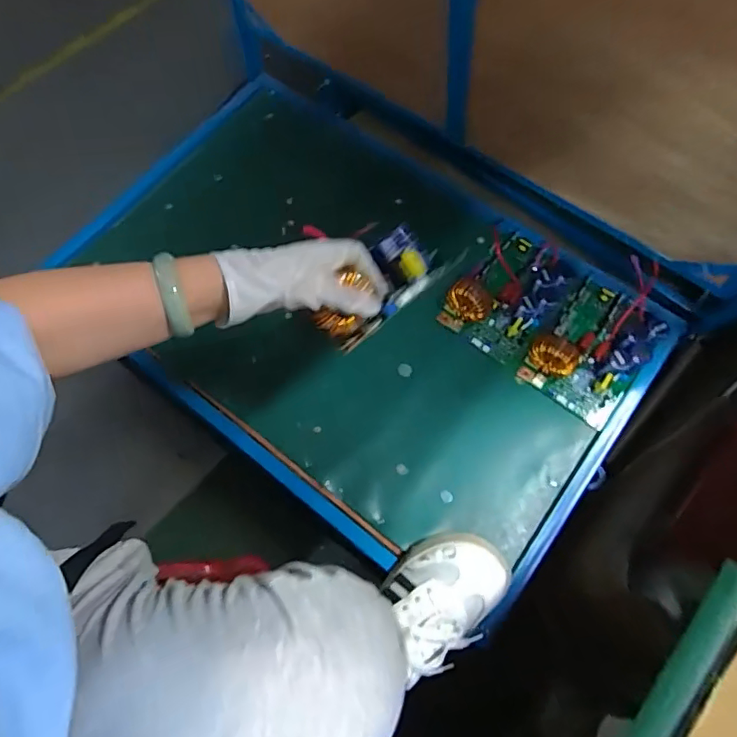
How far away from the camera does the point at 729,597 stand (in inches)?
12.76

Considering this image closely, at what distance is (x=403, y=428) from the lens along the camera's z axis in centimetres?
74.2

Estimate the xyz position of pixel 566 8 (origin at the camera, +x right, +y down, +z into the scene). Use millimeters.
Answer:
(186, -339, 488)

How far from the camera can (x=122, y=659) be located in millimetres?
311

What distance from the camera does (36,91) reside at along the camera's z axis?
1489 millimetres

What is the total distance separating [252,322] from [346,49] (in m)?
0.416

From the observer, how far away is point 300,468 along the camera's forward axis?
0.720m

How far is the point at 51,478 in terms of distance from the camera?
3.056 ft

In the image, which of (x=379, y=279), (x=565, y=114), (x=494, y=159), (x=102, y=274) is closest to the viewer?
(x=102, y=274)

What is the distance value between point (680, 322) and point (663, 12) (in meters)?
0.459

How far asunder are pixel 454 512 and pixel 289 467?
0.756 ft

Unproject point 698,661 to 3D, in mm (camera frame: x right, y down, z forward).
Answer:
(193, 171, 314)

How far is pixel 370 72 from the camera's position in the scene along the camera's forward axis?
0.753 meters

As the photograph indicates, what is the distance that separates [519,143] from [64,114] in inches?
56.80

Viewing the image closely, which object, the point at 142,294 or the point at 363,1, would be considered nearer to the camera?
the point at 142,294

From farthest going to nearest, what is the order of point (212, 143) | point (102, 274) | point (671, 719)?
point (212, 143), point (102, 274), point (671, 719)

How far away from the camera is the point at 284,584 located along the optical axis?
1.050ft

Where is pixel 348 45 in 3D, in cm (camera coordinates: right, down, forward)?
(-2.8, -45.7, 72.6)

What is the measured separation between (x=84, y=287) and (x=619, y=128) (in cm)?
54.9

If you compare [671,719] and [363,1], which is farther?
[363,1]

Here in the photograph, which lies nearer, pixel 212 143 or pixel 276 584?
pixel 276 584

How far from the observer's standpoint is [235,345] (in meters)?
0.778

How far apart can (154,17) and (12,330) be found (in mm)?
1520
